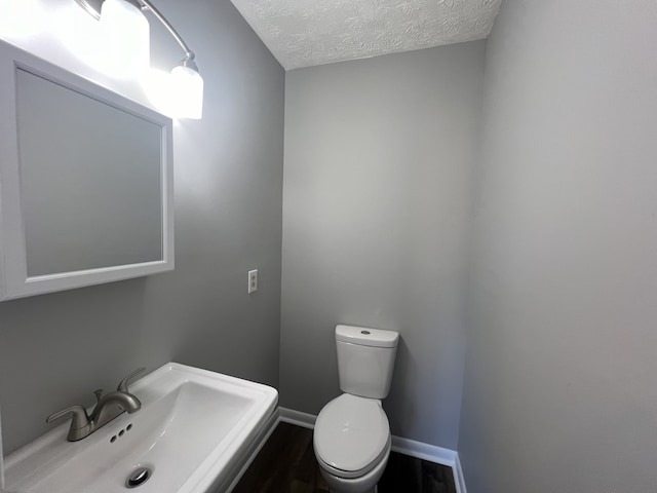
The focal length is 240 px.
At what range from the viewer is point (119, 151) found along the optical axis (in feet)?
2.32

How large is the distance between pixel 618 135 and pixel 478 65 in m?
1.24

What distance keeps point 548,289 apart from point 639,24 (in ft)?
1.80

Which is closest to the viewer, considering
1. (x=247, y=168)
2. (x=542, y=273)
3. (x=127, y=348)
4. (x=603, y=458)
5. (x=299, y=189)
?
(x=603, y=458)

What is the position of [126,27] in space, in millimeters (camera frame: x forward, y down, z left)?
(652, -597, 549)

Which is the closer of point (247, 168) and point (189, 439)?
point (189, 439)

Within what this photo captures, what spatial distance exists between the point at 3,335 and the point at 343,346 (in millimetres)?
1325

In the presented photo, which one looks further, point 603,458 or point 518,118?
point 518,118

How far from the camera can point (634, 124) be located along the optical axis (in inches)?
16.3

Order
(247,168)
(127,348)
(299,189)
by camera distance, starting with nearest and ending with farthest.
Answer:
(127,348) → (247,168) → (299,189)

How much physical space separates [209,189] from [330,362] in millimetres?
1338

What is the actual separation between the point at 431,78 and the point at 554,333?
145 centimetres

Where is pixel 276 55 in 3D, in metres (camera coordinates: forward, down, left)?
(1.52, -1.21, 0.33)

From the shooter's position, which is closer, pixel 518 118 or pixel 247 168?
pixel 518 118

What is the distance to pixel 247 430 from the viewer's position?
2.15 ft

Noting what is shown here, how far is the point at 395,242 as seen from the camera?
4.97 ft

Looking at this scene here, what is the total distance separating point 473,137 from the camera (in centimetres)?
138

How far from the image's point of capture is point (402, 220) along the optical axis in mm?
1496

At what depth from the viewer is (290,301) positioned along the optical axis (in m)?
1.75

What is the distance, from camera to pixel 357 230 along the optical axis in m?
1.57

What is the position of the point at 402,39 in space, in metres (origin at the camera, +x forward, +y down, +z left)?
(1.35, -1.16, -0.42)

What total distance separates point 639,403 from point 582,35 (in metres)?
0.75

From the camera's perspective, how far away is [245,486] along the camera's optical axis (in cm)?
132
